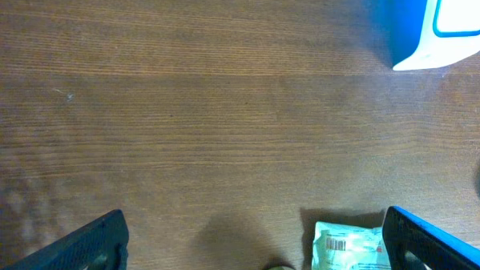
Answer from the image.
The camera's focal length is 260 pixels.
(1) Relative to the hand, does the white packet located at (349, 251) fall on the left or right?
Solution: right
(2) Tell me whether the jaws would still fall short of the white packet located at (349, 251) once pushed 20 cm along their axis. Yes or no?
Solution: no
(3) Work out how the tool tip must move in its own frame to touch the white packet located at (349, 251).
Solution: 11.0 cm right; 18.9 cm down; 14.1 cm forward
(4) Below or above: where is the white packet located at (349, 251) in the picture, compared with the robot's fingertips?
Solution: below
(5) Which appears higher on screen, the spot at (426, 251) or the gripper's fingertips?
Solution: the gripper's fingertips
